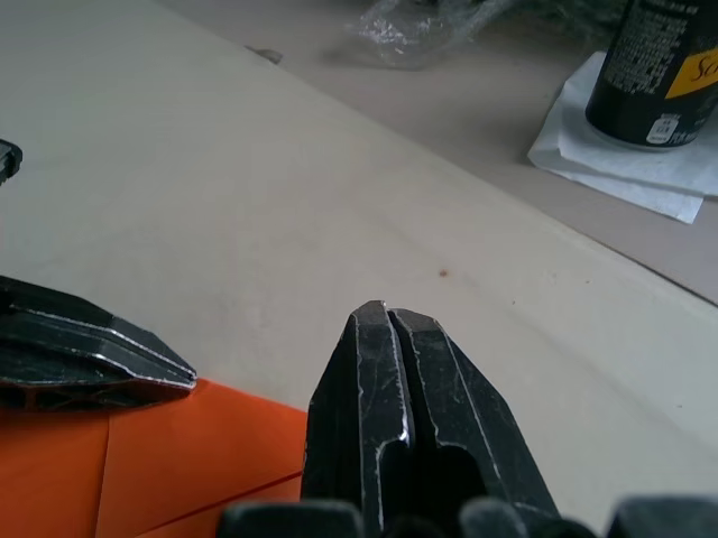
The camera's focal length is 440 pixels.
> Depth reading at pixel x=305, y=228?
191 millimeters
> Depth reading at pixel x=424, y=47?
294 millimeters
> Depth reading at the orange sheet near x=169, y=470?
121 millimeters
> Depth reading at pixel x=218, y=387?
140 millimeters
> Depth reading at pixel x=684, y=426?
129 millimeters
> Depth reading at pixel x=255, y=381?
142 millimeters
